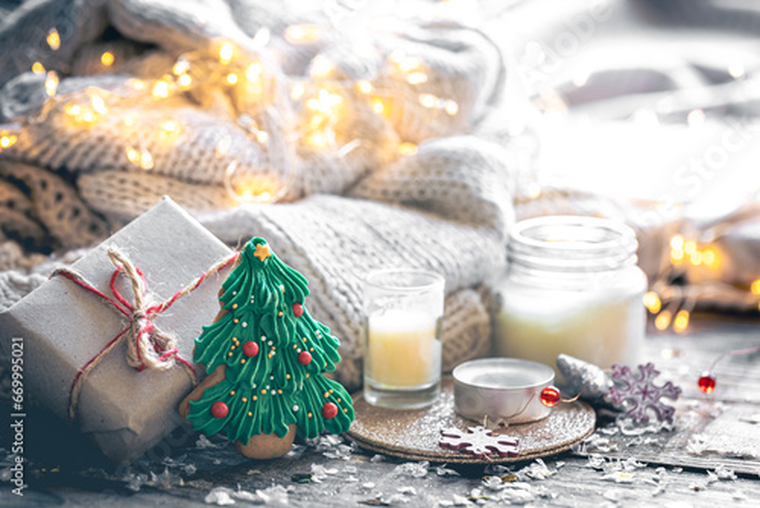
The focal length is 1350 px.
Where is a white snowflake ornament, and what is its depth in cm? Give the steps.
Location: (642, 393)
Opposite edges: (613, 379), (674, 409)
Size in pixels = √((674 − 613)² + (409 − 379)²) = 68 px
Real size ≈ 2.8 cm
Depth = focal length × real size / size in pixels = 1350 × 2.8 / 68 = 55.6 cm
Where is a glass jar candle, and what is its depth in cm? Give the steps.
Location: (572, 292)
Opposite edges: (543, 362), (601, 219)
Size in pixels = √((601 − 543)² + (362 − 219)²) = 154 px
Real size ≈ 6.7 cm
Depth = focal length × real size / size in pixels = 1350 × 6.7 / 154 = 58.7 cm
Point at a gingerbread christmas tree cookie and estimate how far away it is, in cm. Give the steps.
Location: (266, 362)
Opposite edges: (257, 238), (274, 457)
Size in pixels = √((274 − 257)² + (457 − 238)²) = 220 px
Real size ≈ 8.3 cm
Depth = focal length × real size / size in pixels = 1350 × 8.3 / 220 = 50.9 cm
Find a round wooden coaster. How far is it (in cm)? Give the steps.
Location: (443, 414)
Opposite edges: (351, 429), (592, 429)
Size in pixels = 592 − 351 = 241 px
Real size ≈ 9.6 cm
Depth = focal length × real size / size in pixels = 1350 × 9.6 / 241 = 53.8 cm
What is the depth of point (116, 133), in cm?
60.2
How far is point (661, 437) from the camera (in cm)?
54.6
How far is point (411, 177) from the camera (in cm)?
64.5
